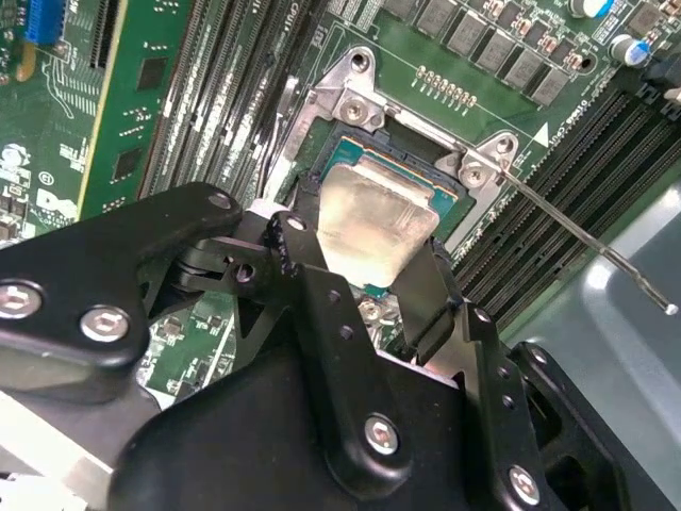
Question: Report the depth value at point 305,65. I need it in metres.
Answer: About 0.129 metres.

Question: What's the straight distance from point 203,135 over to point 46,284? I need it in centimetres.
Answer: About 9.1 centimetres.

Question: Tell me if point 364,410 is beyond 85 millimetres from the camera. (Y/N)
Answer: N.

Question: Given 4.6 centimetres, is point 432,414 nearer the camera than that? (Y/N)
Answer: N.

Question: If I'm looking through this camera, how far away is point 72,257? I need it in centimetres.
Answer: About 6.8 centimetres.

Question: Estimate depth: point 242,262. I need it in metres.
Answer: About 0.103 metres.

